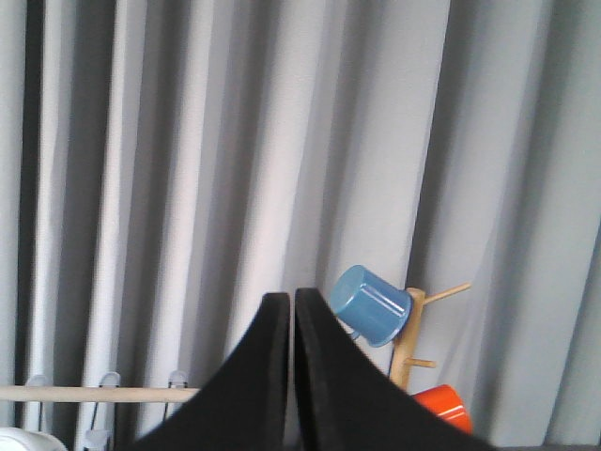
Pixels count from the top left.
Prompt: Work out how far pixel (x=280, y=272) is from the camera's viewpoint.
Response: Pixel (x=280, y=272) lies at roughly 61.5cm from the camera.

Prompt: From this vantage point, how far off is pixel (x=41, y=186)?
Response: The camera sees pixel (x=41, y=186) at a depth of 54.1cm.

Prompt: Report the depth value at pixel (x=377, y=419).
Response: Measured from the camera, pixel (x=377, y=419) is 6.4cm away.

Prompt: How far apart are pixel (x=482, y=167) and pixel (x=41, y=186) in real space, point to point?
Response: Taking depth into account, pixel (x=482, y=167) and pixel (x=41, y=186) are 56.5cm apart.

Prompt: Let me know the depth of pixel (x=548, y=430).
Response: The camera is separated from pixel (x=548, y=430) by 73.2cm.

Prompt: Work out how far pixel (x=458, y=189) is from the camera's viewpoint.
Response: In this image, the depth of pixel (x=458, y=189) is roughly 65.4cm.

